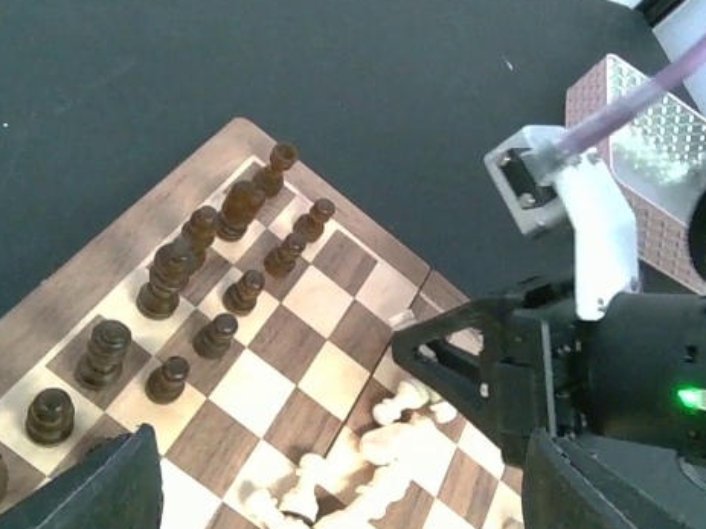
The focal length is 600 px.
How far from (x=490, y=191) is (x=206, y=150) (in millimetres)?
227

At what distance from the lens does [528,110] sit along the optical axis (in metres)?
0.53

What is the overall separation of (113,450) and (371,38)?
0.44 meters

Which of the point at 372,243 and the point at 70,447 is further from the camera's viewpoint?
the point at 372,243

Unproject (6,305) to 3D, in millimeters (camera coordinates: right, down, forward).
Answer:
(-154, 18, 261)

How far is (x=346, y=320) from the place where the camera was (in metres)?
0.31

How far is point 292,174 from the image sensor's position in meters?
0.34

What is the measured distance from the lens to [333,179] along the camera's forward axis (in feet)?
1.26

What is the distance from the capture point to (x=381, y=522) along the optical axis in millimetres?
271

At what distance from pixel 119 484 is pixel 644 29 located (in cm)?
84.3

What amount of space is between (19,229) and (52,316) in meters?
0.06

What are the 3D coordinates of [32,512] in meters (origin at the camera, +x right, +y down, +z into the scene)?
(-0.035, 0.027, 0.064)

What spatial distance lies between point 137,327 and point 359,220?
0.14 metres

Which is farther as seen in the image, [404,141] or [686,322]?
[404,141]

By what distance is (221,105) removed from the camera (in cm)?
37.0

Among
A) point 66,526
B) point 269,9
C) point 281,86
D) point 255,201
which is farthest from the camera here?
point 269,9

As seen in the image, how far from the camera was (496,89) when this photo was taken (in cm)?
52.4

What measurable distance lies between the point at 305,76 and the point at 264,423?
0.25m

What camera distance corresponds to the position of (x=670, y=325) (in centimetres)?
20.5

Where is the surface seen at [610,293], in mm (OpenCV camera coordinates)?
(96, 11, 225)

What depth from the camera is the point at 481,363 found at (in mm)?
239

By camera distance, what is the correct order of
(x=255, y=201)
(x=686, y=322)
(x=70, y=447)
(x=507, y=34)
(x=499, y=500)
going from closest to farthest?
(x=686, y=322) → (x=70, y=447) → (x=255, y=201) → (x=499, y=500) → (x=507, y=34)

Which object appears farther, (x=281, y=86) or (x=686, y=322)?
(x=281, y=86)
